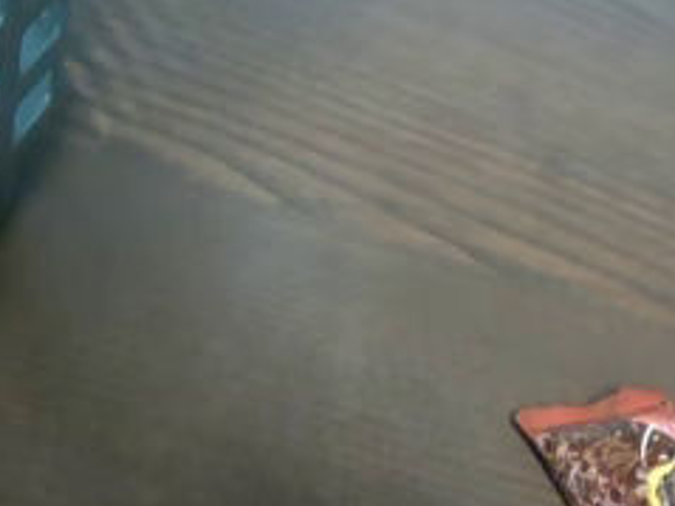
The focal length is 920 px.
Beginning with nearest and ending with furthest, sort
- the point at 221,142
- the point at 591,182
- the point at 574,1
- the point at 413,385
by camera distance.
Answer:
the point at 413,385, the point at 221,142, the point at 591,182, the point at 574,1

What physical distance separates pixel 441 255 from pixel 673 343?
8.9cm

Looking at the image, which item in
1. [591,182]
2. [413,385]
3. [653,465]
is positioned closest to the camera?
[653,465]

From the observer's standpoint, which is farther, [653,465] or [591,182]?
[591,182]

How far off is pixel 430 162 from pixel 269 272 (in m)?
0.087

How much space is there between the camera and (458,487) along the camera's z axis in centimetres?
25.8

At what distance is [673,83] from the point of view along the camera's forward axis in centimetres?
43.1

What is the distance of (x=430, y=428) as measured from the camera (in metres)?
0.269

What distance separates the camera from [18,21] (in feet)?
0.719

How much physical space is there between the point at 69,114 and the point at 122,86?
0.024 metres

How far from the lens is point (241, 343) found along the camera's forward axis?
27.7 cm

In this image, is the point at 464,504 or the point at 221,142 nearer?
the point at 464,504

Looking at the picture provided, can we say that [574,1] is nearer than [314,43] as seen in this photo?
No

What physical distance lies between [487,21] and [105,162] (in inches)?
7.82

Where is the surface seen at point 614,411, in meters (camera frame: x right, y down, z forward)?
(0.085, 0.049, 0.271)

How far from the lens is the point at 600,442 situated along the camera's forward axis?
0.257 metres

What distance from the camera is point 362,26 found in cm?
40.0

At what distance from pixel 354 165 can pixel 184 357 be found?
105 millimetres

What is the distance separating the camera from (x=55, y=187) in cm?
30.2

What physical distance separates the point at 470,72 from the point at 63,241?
18.9 cm

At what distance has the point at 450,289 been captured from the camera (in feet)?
1.010

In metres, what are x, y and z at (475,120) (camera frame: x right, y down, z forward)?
(0.058, -0.054, 0.374)

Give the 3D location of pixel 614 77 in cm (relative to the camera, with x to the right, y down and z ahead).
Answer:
(13.1, -8.3, 42.1)
